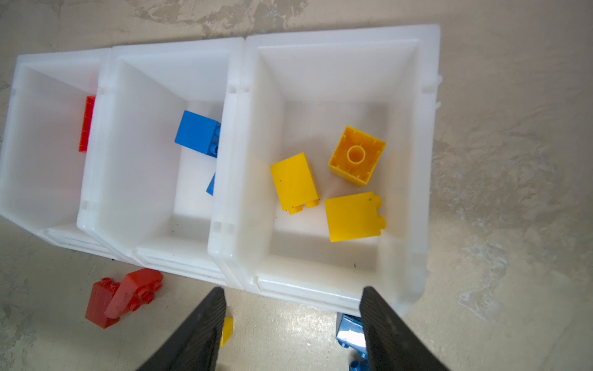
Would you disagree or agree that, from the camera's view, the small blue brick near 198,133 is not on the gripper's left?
Disagree
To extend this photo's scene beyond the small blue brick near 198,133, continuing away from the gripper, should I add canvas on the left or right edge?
Left
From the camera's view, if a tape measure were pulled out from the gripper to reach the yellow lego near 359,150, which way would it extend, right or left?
Right
